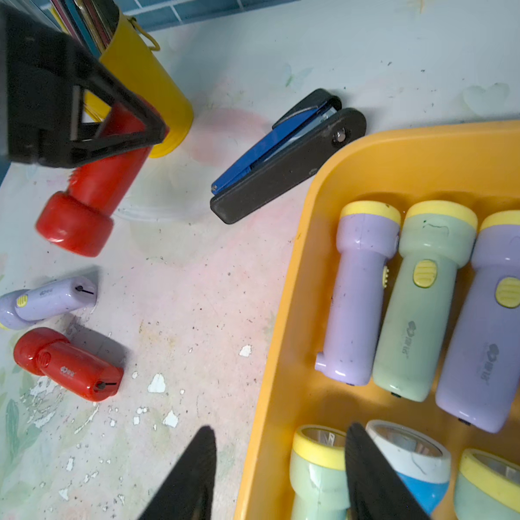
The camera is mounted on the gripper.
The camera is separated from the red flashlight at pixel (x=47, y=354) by 30.6 centimeters.
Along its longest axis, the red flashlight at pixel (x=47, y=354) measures 12.4 centimeters.
